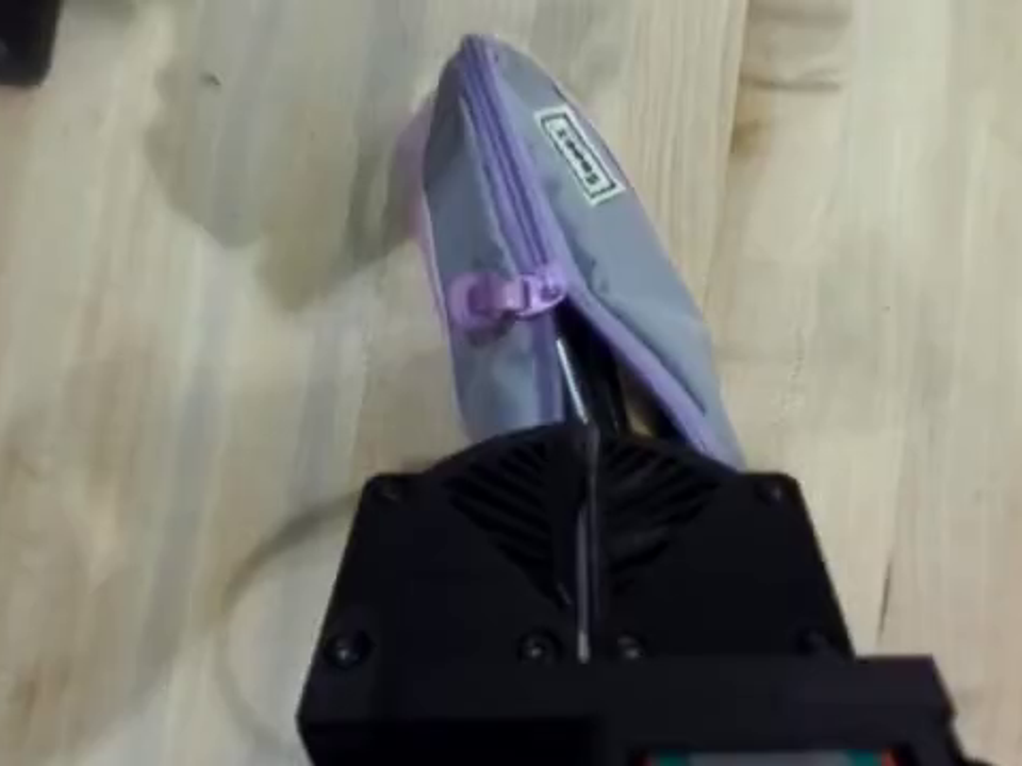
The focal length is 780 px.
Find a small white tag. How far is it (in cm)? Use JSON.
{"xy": [601, 188], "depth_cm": 27.2}
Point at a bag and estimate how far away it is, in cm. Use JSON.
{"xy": [558, 288], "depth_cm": 23.3}
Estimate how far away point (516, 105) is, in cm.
25.5
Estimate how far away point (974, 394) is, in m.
0.334
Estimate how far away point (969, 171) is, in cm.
34.3
